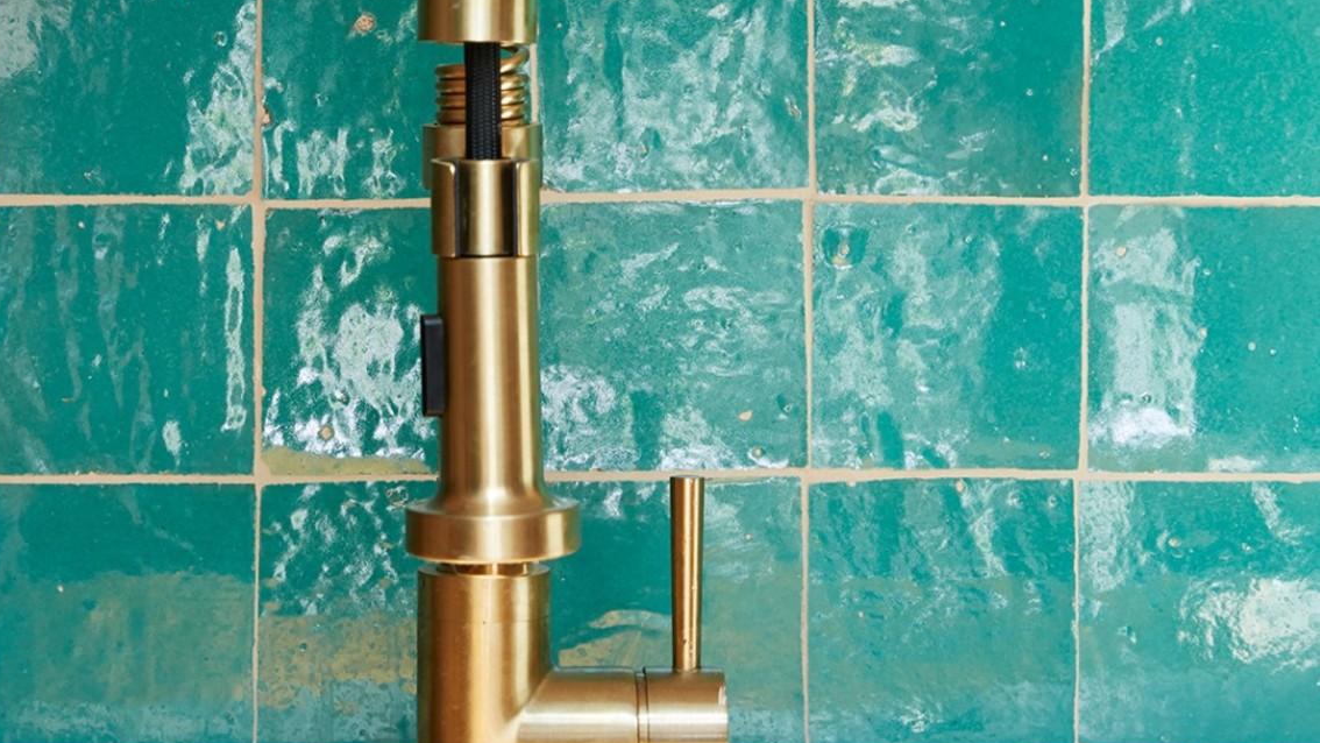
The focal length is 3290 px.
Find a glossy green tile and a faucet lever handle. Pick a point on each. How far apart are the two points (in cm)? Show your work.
Glossy green tile: pixel (674, 57), depth ≈ 123.6 cm
Faucet lever handle: pixel (687, 572), depth ≈ 110.0 cm
Gap in the image plane ≈ 18.9 cm
Depth gap = 123.6 - 110.0 = 13.6 cm
Total distance = √(gap in the image plane² + depth gap²) = √(18.9² + 13.6²) = 23.3 cm
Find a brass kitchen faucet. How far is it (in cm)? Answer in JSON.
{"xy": [491, 379], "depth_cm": 109.0}
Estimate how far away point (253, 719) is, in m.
1.246
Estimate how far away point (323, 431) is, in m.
1.239
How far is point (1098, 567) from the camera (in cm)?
124.6
